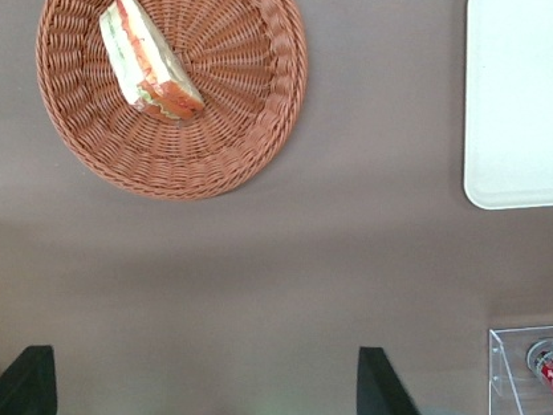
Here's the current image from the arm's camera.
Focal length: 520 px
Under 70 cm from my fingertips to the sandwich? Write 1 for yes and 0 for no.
1
